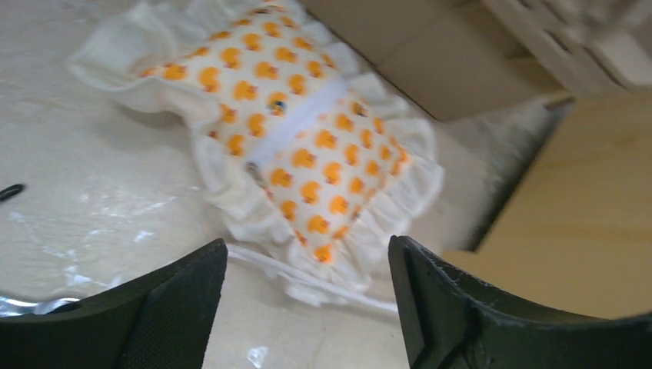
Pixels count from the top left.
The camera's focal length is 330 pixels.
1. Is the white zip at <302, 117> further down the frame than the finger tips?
No
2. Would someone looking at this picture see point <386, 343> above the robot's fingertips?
No
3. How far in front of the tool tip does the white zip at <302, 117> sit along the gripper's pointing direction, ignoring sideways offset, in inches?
Around 4.6 inches
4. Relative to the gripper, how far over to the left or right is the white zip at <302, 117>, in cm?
1.2 centimetres to the left
